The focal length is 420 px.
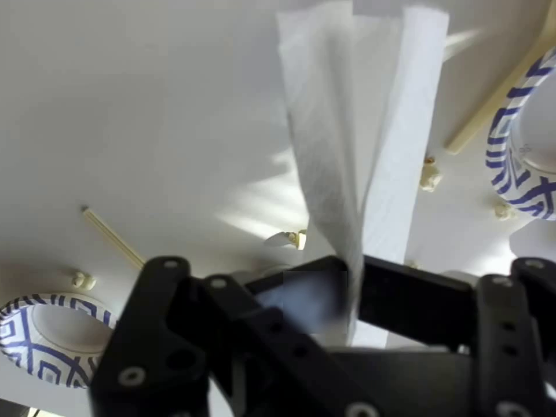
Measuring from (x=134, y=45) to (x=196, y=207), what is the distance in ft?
0.459

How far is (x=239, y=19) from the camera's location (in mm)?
279

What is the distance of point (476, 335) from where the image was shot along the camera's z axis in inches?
3.61

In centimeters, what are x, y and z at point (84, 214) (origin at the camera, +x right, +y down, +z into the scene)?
(-17.5, 0.5, 37.5)

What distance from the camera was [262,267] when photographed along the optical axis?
0.409 m

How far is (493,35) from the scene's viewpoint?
28.4 centimetres

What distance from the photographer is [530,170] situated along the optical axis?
0.333 meters

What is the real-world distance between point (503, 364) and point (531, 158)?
0.300 m

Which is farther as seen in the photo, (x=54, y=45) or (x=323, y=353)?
(x=54, y=45)

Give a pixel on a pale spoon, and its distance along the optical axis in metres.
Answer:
(490, 110), 0.312 metres

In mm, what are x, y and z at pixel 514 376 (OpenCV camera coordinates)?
(42, 30, 79)

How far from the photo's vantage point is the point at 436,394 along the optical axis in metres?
0.084

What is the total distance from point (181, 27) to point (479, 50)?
0.652 feet

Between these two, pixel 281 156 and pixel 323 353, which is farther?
pixel 281 156

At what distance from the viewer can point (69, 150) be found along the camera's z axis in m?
0.338

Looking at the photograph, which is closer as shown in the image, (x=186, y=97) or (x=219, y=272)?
(x=186, y=97)

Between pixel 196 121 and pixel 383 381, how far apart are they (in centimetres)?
27.6

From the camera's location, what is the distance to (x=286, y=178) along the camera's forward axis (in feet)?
1.147
